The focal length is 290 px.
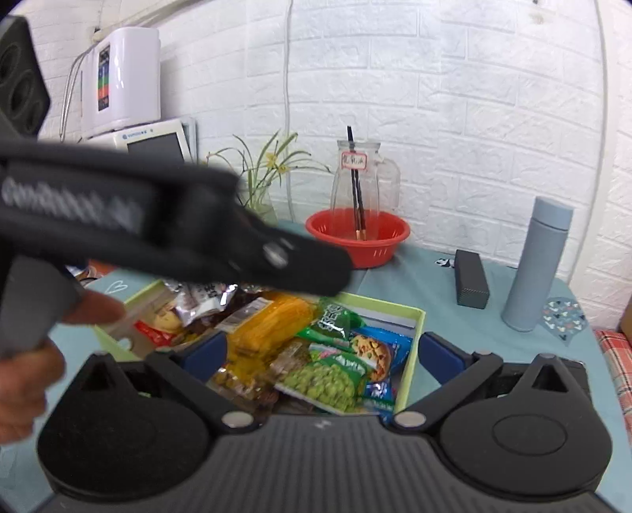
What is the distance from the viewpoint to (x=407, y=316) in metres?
0.26

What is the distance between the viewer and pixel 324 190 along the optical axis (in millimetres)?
638

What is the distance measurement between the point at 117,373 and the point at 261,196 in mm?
543

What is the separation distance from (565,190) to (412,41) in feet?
1.34

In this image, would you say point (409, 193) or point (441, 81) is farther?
point (409, 193)

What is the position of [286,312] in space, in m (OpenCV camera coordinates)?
(-0.032, 0.043, 0.246)

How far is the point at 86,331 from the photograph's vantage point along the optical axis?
326mm

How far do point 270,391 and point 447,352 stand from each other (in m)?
0.13

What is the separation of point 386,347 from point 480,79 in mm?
496

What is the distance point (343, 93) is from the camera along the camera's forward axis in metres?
0.53

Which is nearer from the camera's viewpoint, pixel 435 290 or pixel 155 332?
pixel 155 332

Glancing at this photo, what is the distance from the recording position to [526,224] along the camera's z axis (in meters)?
0.48

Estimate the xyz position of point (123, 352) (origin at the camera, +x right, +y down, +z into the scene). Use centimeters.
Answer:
(-15.5, 7.0, 17.9)

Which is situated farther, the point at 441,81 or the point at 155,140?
the point at 155,140

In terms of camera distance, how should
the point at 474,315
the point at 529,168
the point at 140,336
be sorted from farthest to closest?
the point at 529,168 → the point at 474,315 → the point at 140,336

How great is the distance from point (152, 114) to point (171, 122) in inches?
2.43

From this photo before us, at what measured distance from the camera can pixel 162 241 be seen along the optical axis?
60 mm

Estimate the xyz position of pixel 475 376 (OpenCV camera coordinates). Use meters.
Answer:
(0.044, 0.033, 0.073)

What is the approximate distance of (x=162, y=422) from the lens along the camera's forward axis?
1.90 inches

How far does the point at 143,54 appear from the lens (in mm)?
501

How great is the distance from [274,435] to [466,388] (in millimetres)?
51

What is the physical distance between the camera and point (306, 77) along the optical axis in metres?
0.54

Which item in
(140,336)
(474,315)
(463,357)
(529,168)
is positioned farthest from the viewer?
(529,168)
